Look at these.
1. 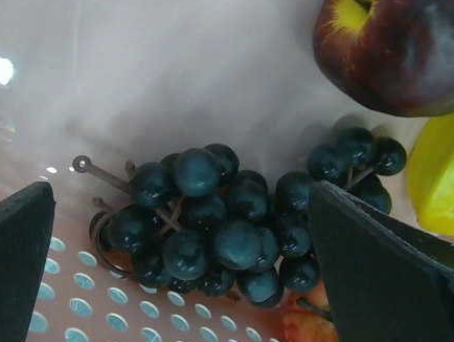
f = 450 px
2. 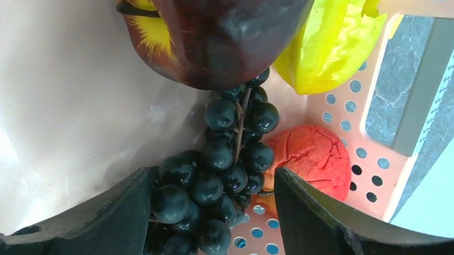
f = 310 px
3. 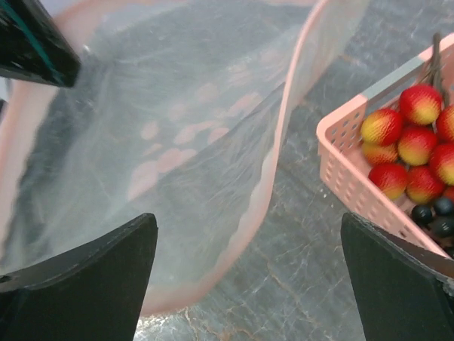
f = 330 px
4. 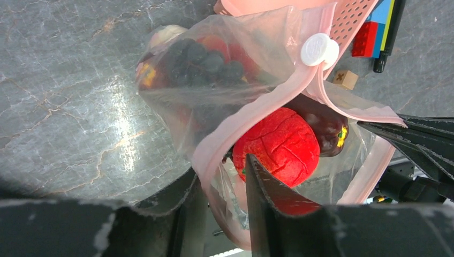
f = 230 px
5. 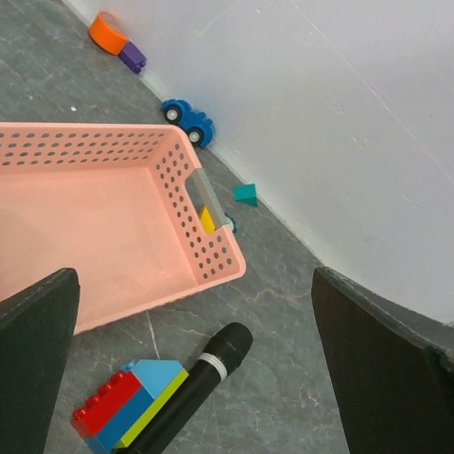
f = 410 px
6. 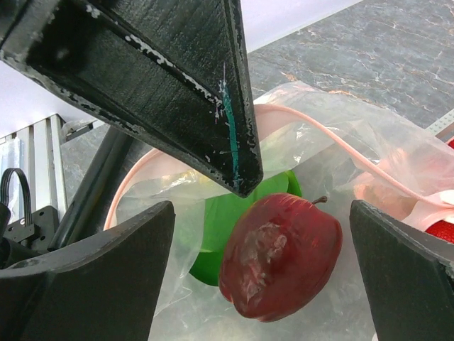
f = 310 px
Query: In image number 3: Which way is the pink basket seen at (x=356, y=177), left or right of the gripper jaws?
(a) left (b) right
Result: b
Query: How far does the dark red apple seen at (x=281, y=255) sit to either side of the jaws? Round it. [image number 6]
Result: 1 centimeter right
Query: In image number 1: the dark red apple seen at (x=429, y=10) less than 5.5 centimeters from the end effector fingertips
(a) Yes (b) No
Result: b
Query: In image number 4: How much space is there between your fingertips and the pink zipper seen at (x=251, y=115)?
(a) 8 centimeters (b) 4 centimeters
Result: b
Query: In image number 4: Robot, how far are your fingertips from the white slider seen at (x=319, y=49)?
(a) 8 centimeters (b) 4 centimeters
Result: a
